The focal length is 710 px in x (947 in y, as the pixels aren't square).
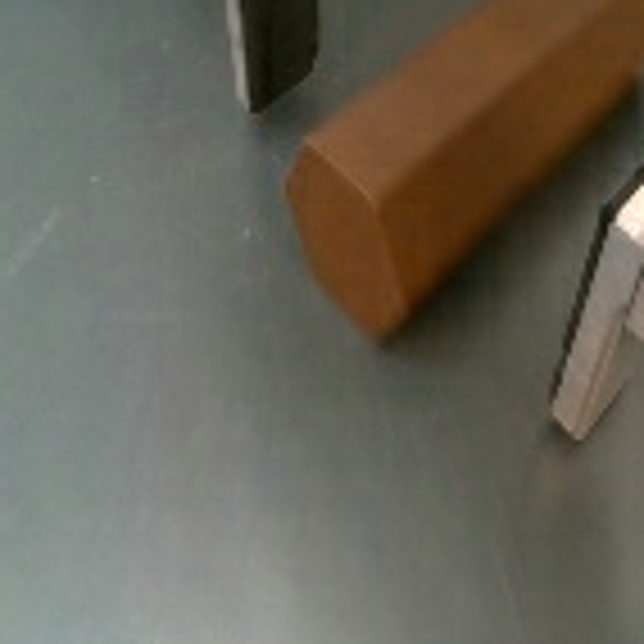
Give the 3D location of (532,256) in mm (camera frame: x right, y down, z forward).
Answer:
(46, -11, 152)

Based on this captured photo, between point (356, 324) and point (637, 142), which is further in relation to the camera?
point (637, 142)

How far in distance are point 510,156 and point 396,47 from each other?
0.064 meters

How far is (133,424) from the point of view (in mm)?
136

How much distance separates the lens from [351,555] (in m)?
0.120

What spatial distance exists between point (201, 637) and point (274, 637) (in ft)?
0.038

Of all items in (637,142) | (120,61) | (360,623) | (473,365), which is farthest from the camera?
(120,61)

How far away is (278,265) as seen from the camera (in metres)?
0.154

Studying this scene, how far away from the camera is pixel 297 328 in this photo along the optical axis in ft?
0.475

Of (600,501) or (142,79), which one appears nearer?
(600,501)

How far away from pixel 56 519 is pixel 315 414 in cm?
4.8

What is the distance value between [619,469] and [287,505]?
60 mm

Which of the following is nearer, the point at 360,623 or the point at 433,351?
the point at 360,623

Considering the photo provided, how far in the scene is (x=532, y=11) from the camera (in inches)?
5.57

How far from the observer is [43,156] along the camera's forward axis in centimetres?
17.3

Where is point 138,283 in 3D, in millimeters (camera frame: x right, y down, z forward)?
(-38, -6, 153)

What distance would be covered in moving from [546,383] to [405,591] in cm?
4.3

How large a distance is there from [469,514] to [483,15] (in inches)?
2.87

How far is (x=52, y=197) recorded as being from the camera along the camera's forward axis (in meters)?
0.167

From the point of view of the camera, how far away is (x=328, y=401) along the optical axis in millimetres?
136

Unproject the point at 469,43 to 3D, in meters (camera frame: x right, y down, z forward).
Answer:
(0.028, -0.040, 0.134)

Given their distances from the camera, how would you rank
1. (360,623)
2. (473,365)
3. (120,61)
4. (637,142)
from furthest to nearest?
(120,61) → (637,142) → (473,365) → (360,623)

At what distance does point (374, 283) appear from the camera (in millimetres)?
132
